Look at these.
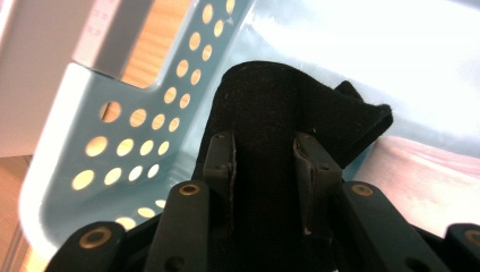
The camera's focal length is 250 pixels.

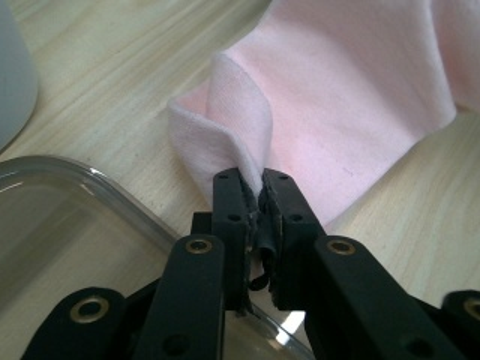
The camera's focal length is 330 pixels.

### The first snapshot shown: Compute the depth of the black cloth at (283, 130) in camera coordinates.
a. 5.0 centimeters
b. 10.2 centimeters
b.

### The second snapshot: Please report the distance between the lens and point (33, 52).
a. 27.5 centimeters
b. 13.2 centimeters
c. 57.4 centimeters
b.

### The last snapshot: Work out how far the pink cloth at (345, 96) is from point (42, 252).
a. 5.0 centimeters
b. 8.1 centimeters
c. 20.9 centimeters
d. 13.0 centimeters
d.

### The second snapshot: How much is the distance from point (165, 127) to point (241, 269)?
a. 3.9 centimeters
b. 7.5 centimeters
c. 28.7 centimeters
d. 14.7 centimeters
b.

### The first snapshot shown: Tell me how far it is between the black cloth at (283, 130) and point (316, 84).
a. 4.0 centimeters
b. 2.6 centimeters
a.

